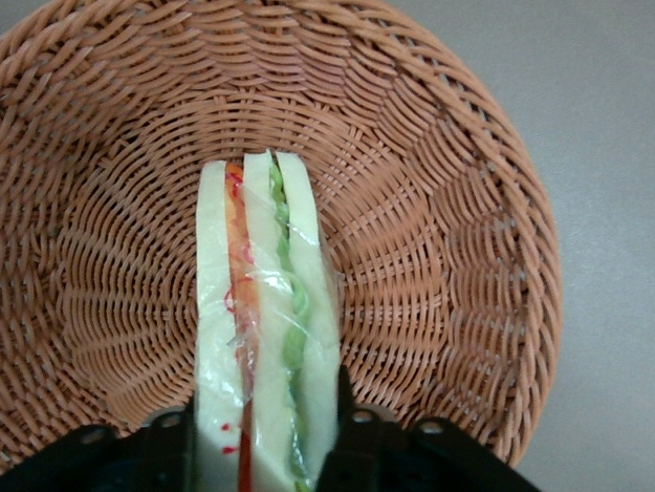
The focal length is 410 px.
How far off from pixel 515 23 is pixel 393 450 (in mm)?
199

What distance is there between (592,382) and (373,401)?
0.121m

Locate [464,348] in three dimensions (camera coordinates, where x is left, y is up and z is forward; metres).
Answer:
(-0.068, -0.051, 0.201)

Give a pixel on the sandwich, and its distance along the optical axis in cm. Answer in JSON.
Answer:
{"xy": [264, 339], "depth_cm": 13.1}

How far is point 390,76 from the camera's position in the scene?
16.8cm

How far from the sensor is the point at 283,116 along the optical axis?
0.203 metres

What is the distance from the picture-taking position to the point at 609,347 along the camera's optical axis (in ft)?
0.711

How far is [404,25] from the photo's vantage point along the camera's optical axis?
0.154m

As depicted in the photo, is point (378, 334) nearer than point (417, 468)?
No

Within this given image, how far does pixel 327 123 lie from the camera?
0.661 ft

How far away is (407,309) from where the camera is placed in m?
0.210

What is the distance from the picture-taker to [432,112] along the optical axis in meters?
0.166

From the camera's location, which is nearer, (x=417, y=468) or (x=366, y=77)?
(x=417, y=468)

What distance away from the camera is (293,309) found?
14.0cm

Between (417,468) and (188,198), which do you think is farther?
(188,198)

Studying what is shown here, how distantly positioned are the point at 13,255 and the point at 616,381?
32.8 cm

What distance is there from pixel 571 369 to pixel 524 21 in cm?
18.2

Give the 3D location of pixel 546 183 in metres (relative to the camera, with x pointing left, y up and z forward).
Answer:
(-0.112, 0.032, 0.206)
